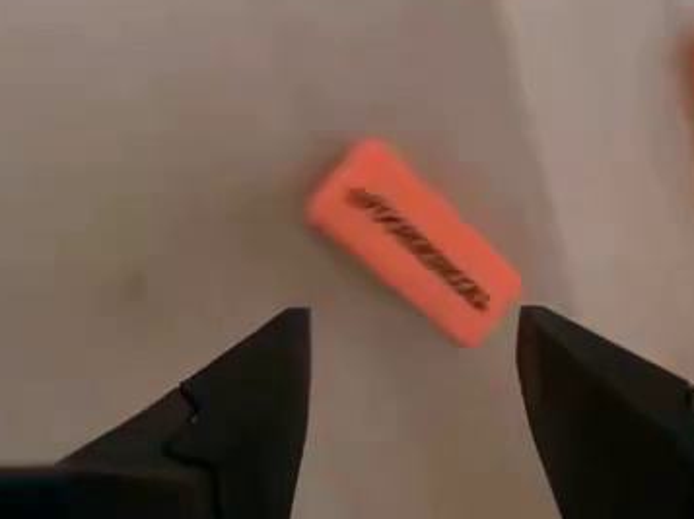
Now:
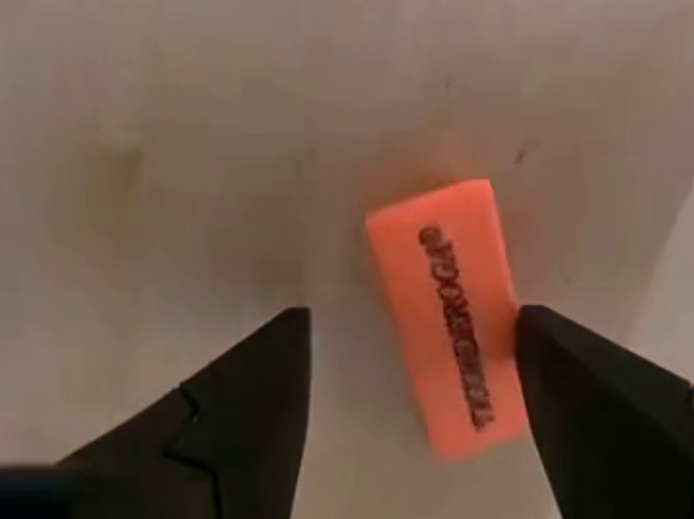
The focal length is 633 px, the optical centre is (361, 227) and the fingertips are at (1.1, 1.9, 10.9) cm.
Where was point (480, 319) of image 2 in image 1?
[436, 234]
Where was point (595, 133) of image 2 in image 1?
[424, 68]
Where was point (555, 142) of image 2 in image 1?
[401, 90]
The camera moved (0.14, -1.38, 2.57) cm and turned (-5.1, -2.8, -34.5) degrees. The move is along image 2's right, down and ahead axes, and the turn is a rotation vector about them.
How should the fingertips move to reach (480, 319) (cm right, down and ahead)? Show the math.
In image 1: (436, 234)
Lens distortion: small
Corrected for the turn = (436, 234) rotated by (5.1, 2.8, 34.5) degrees = (465, 231)
Shift in y = 231 - 319 = -88 px
Pixels from centre = 231 - 227 = 4 px
Depth = (focal length · move down - pixels from centre · move ahead) / shift = (633 · (-1.38) - 4 · 2.57) / (-88) = (-873.54 - 10.28) / (-88) = -883.82 / (-88) = 10.0 cm
Right of the camera = (x - centre x) · depth / focal length = (480 - 361) · 10.0 / 633 = 1.9 cm
Down from the camera = (y - centre y) · depth / focal length = (319 - 227) · 10.0 / 633 = 1.5 cm
From the fingertips = (right, down, depth) - fingertips = (1.9, 1.5, 10.0) - (1.1, 1.9, 10.9) = (0.8, -0.4, -0.9) cm
Would the fingertips close on that exact spot? yes
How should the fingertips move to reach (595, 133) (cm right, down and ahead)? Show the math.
In image 1: (424, 68)
Lens distortion: small
Corrected for the turn = (424, 68) rotated by (5.1, 2.8, 34.5) degrees = (554, 84)
Shift in y = 84 - 133 = -49 px
Pixels from centre = 84 - 227 = -143 px
Depth = (focal length · move down - pixels from centre · move ahead) / shift = (633 · (-1.38) - (-143) · 2.57) / (-49) = (-873.54 - (-367.51)) / (-49) = -506.03 / (-49) = 10.3 cm
Right of the camera = (x - centre x) · depth / focal length = (595 - 361) · 10.3 / 633 = 3.8 cm
Down from the camera = (y - centre y) · depth / focal length = (133 - 227) · 10.3 / 633 = -1.5 cm
From the fingertips = (right, down, depth) - fingertips = (3.8, -1.5, 10.3) - (1.1, 1.9, 10.9) = (2.7, -3.4, -0.6) cm
Would the fingertips close on that exact spot? no
